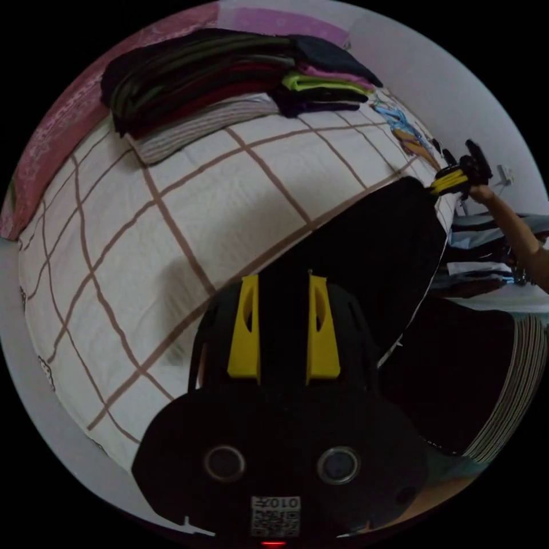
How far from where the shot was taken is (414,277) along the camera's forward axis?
1.050 feet

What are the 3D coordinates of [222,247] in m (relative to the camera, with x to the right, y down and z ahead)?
(-0.091, -0.053, 0.257)

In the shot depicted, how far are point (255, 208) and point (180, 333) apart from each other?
10.05 inches

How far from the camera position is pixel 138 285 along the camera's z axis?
220mm

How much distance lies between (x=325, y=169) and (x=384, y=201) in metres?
0.172

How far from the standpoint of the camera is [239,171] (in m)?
0.272

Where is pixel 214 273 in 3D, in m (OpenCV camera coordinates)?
(-0.101, -0.010, 0.251)

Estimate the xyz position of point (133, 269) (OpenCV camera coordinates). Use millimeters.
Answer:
(-258, -18, 219)

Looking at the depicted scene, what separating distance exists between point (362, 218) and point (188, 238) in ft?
1.141

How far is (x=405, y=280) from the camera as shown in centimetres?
31.4

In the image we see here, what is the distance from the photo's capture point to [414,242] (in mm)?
330

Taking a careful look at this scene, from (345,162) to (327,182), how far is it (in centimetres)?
11.4

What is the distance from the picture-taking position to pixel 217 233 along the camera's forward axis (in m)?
0.257

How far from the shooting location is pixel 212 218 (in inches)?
10.11

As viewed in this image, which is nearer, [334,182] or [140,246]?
[140,246]

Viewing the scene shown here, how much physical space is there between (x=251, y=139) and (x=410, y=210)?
0.467m

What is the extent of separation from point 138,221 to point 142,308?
165mm

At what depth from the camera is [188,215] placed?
0.248m

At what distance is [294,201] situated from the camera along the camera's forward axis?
290mm

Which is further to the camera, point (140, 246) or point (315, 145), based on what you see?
point (315, 145)
